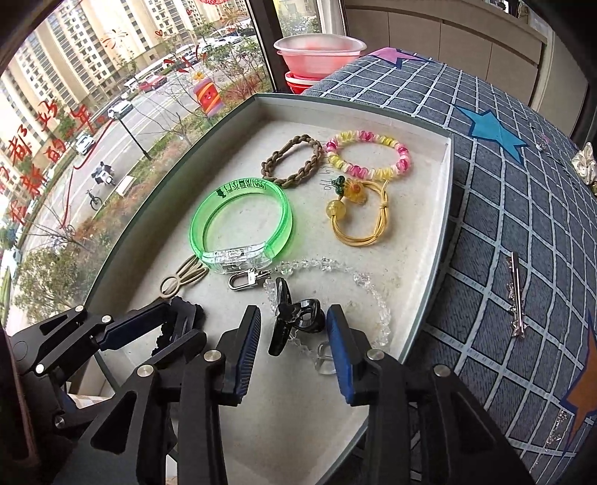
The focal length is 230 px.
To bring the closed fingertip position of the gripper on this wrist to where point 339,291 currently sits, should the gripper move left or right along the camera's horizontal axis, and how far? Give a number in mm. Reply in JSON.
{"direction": "right", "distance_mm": 27}

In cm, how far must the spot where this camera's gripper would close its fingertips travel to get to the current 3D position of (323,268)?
3.5

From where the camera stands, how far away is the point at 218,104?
2.596 feet

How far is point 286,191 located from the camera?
0.17 metres

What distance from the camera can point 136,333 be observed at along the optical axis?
119 mm

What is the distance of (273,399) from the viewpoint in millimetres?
114

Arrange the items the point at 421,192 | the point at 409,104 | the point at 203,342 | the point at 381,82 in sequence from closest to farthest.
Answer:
the point at 203,342 < the point at 421,192 < the point at 409,104 < the point at 381,82

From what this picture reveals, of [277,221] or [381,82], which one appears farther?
[381,82]

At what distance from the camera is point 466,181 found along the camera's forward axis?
155mm

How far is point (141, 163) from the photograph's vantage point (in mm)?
654

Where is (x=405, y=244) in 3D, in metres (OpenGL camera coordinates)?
(0.075, 0.007, -0.139)

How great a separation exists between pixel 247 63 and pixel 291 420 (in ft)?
3.94

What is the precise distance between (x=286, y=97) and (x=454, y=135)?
188 mm

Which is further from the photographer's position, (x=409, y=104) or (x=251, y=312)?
(x=409, y=104)

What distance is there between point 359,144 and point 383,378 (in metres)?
0.19

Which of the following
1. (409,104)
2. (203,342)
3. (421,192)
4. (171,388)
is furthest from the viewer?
(409,104)

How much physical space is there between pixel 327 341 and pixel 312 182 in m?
0.12

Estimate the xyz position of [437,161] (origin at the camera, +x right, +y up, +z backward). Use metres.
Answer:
(0.130, 0.083, -0.163)

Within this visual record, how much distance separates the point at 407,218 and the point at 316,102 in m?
0.14

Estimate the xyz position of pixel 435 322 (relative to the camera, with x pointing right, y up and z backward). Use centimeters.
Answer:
(8.8, -4.2, -11.6)

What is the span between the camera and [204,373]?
6.7 centimetres

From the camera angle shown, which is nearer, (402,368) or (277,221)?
(402,368)

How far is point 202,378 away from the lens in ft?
0.21

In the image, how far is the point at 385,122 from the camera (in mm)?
167

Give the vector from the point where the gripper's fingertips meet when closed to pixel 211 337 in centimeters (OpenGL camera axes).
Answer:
(-5.3, -1.7, -0.7)

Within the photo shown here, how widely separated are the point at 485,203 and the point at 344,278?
0.482ft

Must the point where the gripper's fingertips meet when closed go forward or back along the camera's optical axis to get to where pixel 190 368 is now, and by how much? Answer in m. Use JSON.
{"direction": "back", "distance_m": 0.061}
